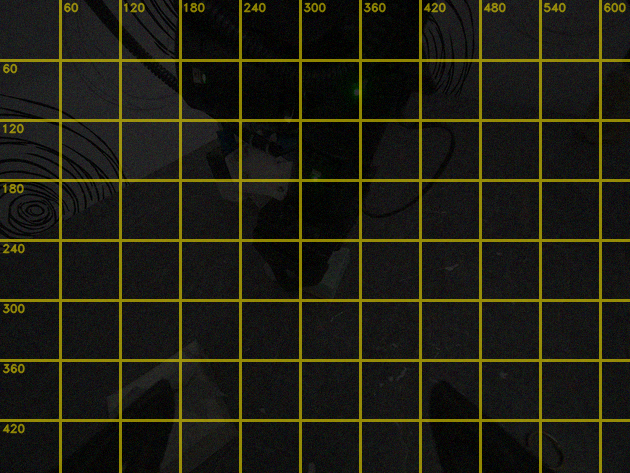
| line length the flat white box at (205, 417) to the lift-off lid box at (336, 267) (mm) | 160 |
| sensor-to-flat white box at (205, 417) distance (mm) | 182 |
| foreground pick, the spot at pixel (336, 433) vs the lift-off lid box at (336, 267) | spot at pixel (336, 433) |
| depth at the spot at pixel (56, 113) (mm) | 409 |
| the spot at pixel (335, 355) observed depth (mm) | 242 |
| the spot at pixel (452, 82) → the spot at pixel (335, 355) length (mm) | 639 |
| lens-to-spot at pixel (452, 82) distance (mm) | 617 |
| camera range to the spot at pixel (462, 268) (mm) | 291 |
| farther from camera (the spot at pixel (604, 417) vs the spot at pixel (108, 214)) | spot at pixel (108, 214) |
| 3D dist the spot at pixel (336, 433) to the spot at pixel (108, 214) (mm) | 458 |
